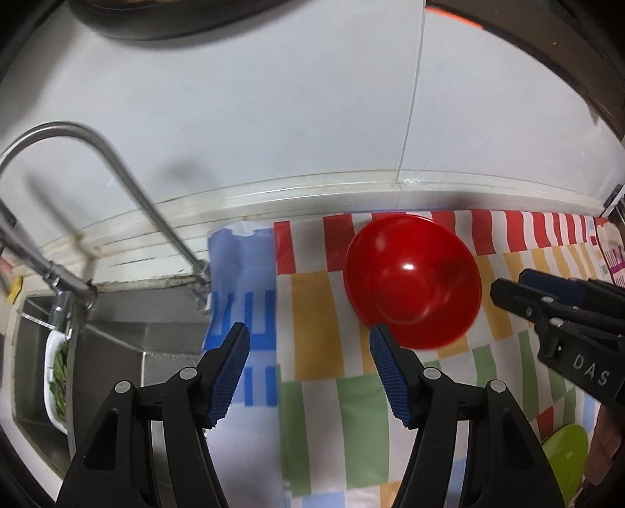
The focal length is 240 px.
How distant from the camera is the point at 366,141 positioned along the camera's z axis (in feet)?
0.669

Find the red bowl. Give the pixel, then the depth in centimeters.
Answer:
[412, 283], 21.2 centimeters

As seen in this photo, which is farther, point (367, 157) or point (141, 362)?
point (141, 362)

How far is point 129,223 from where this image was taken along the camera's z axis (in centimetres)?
25.3

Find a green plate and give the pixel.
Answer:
(566, 477)

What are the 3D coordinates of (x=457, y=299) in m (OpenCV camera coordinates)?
(0.127, 0.029, 0.177)

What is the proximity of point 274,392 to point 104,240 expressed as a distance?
0.329 m

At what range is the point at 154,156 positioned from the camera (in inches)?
7.36

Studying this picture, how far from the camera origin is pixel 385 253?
208mm

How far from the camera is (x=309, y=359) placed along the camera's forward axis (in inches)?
7.84

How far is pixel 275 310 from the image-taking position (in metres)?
0.225

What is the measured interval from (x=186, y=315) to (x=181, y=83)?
9.51 inches

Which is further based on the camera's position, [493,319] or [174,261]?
[174,261]

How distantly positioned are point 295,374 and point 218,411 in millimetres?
134

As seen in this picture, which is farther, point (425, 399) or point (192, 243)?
point (192, 243)

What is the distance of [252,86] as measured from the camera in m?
0.148

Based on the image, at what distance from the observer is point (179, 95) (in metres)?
0.140

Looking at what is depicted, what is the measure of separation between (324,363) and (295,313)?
2.13 inches

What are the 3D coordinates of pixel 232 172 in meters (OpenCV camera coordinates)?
(-0.079, -0.096, 0.224)
